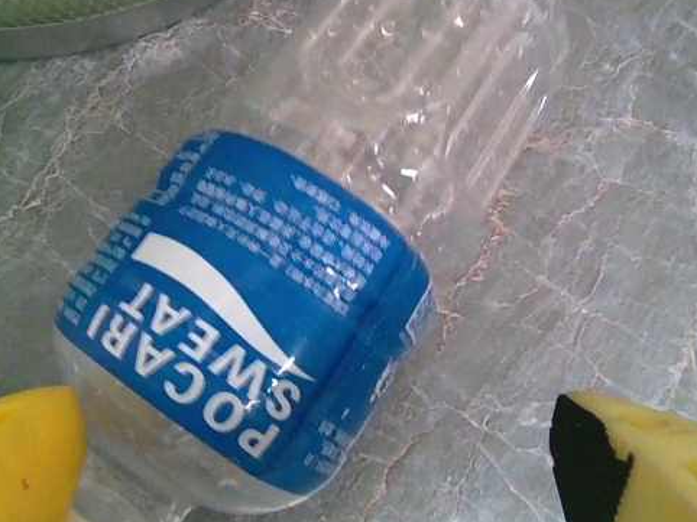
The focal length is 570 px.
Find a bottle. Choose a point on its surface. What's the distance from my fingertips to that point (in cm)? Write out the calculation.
Where the fingertips would meet: pixel (318, 424), depth ≈ 9.4 cm
Bottle: pixel (239, 324), depth ≈ 8.7 cm
Ahead = object depth − fingertip depth = 8.7 − 9.4 = -0.7 cm
Right of the fingertips ≈ -1.2 cm
Down from the fingertips ≈ -1.8 cm
Distance = √(ahead² + right² + down²) = √((-0.7)² + (-1.2)² + (-1.8)²) = 2.3 cm
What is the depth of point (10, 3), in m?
0.14
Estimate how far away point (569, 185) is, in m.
0.17
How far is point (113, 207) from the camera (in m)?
0.15
